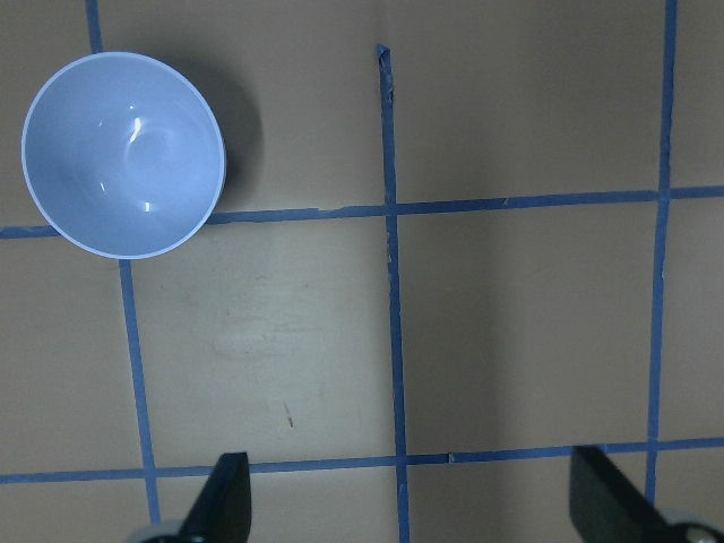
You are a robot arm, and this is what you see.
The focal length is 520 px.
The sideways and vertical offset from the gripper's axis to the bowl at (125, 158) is 22 centimetres left and 12 centimetres up.
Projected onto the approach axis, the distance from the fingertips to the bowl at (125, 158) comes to 30 centimetres.
